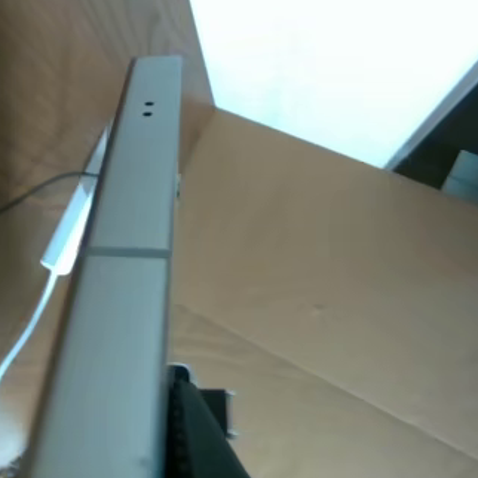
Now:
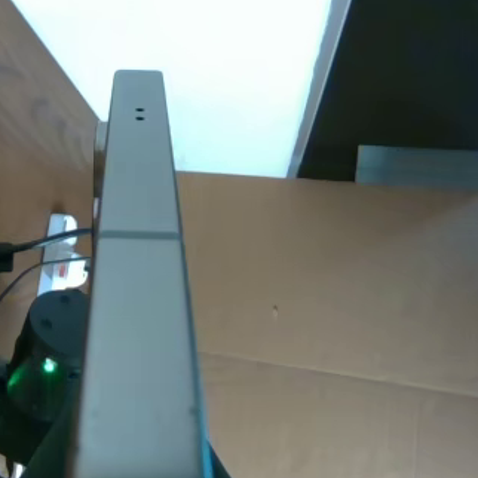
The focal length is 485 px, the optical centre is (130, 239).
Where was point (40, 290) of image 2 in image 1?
[71, 205]
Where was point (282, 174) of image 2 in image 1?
[381, 163]
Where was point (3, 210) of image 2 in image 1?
[57, 97]
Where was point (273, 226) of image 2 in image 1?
[349, 219]
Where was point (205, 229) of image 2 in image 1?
[271, 198]
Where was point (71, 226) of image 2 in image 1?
hidden
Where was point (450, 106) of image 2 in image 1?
out of view
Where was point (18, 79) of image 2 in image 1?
out of view
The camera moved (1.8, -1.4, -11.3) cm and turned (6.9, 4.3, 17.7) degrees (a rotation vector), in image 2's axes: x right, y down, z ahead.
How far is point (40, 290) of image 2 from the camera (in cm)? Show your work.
Match in image 1: (71, 205)
Lens distortion: small
Corrected for the turn = (71, 205) rotated by (-6.9, -4.3, -17.7) degrees = (35, 288)
Disparity in x = 35 - 40 = -5 px, too small to triangulate
Estimated depth: about 71.6 cm
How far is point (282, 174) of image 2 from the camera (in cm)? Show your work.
Match in image 1: (381, 163)
Lens distortion: small
Corrected for the turn = (381, 163) rotated by (-6.9, -4.3, -17.7) degrees = (309, 159)
Disparity in x = 309 - 282 = 27 px
Pixels from centre = 309 - 130 = 179 px
Depth = (focal length * move right - pixels from centre * move ahead) / disparity = (485 * 1.8 - 179 * (-11.3)) / 27 = (873 - (-2022.7)) / 27 = 2895.7 / 27 = 107.2 cm
